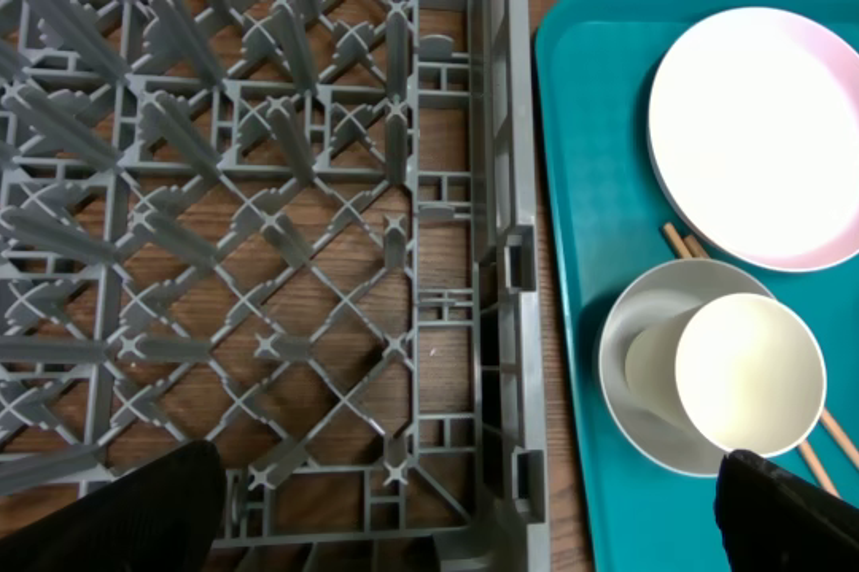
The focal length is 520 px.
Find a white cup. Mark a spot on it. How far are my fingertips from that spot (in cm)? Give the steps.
Where the fingertips would meet: at (467, 470), depth ≈ 9.5 cm
White cup: at (751, 374), depth ≈ 24.8 cm
Forward = object depth − fingertip depth = 24.8 − 9.5 = 15.3 cm
Right of the fingertips ≈ 13.6 cm
Down from the fingertips ≈ 0.8 cm
Total distance = √(forward² + right² + down²) = √(15.3² + 13.6² + 0.8²) = 20.5 cm
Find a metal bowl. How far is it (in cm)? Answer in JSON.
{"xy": [638, 421], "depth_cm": 31.5}
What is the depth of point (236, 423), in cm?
28.7
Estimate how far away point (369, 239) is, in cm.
31.5
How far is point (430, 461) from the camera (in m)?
0.299
